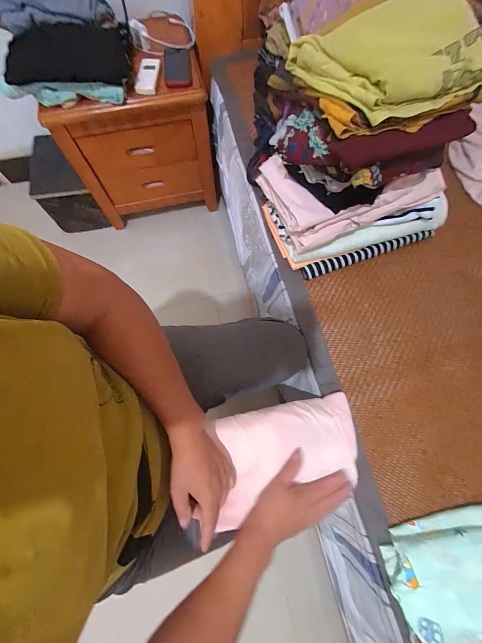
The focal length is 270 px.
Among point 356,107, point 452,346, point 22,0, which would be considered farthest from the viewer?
point 22,0

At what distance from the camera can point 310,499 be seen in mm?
384

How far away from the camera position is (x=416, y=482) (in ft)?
1.534

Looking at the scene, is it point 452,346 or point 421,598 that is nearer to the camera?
point 421,598

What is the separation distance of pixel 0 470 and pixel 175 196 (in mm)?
1136

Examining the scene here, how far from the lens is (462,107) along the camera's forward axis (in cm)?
36.2

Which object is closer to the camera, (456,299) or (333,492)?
(333,492)

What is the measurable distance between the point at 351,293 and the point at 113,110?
863 mm

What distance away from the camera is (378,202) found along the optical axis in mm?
483

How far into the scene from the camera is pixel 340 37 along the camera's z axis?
0.350m

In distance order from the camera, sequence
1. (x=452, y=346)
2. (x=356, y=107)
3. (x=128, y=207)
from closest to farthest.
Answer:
1. (x=356, y=107)
2. (x=452, y=346)
3. (x=128, y=207)

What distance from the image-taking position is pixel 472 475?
467 mm

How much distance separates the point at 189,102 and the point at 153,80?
128mm

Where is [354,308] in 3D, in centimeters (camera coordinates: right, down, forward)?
(24.5, -2.8, 57.5)

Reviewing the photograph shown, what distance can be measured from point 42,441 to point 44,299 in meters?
0.110

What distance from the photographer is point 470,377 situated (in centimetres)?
53.0

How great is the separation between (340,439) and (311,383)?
0.402 feet

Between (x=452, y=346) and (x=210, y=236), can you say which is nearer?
(x=452, y=346)

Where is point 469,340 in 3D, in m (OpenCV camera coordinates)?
(0.477, 0.040, 0.558)

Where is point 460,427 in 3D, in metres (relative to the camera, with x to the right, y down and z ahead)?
(0.406, 0.197, 0.495)

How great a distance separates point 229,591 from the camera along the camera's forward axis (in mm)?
284

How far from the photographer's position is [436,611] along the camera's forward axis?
1.283 feet

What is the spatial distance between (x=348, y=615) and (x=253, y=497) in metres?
0.498
